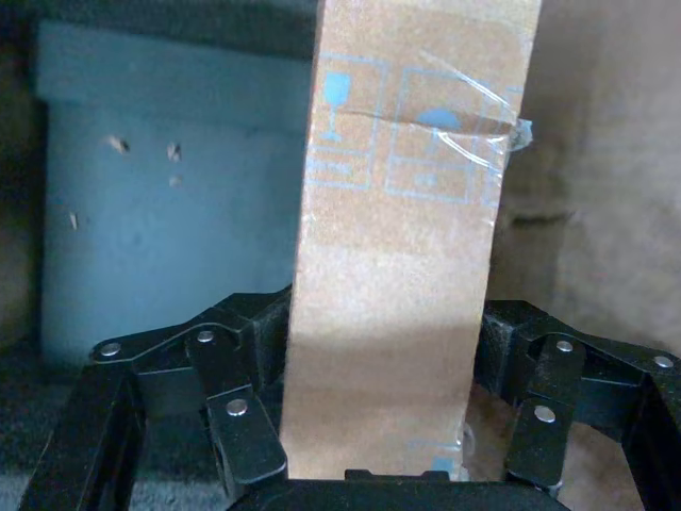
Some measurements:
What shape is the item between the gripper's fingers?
Long and rectangular
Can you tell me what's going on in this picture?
A black two-fingered gripper is around a brown cardboard box with pale blue printed symbols, with a blue-grey surface to the left and a brown surface to the right.
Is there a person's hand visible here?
No, there isn't.
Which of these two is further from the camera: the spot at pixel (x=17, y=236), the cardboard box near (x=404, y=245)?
The spot at pixel (x=17, y=236).
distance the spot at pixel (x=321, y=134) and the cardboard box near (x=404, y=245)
35 millimeters.
